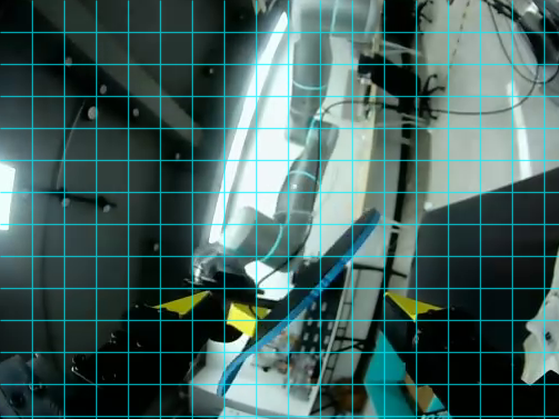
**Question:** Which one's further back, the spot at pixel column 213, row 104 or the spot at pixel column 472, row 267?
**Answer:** spot at pixel column 213, row 104

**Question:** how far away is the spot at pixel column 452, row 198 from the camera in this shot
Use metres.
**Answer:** 1.72

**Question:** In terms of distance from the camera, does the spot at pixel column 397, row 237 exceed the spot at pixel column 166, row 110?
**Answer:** Yes

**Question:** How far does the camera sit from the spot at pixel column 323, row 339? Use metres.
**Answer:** 2.62

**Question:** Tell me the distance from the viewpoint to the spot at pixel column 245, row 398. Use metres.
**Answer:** 2.58

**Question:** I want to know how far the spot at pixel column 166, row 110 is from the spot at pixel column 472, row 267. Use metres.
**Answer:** 2.74

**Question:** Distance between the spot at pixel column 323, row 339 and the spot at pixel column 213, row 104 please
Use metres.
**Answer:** 3.68

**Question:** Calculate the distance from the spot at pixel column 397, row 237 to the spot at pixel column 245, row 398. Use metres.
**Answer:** 3.25

